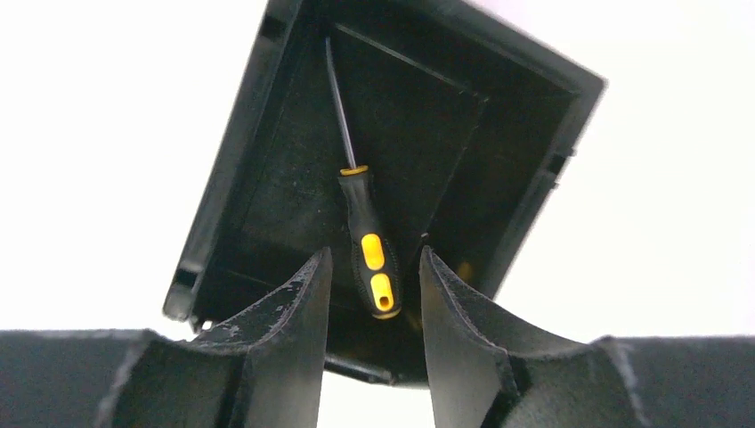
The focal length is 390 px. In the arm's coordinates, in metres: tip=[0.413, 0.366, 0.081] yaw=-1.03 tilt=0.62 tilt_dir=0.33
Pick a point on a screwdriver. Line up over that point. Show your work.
Screwdriver: at (373, 256)
Where the gripper would land: (362, 218)
Offset right in the picture: about 0.005 m
Offset up in the picture: about -0.018 m
Picture right, in the arm's axes = (cos(yaw), sin(yaw)) = (cos(-1.03), sin(-1.03)) = (0.515, -0.857)
Picture up, in the arm's axes = (-sin(yaw), cos(yaw)) = (0.857, 0.515)
Move = offset right * picture right + offset up * picture up = 0.005 * (0.515, -0.857) + (-0.018) * (0.857, 0.515) = (-0.013, -0.014) m
New position = tip + move = (0.413, 0.366) + (-0.013, -0.014) = (0.400, 0.352) m
Distance to move = sqrt((-0.013)^2 + (-0.014)^2) = 0.019 m
Lined up to begin with (within 0.02 m)? 0.019 < 0.02, so yes
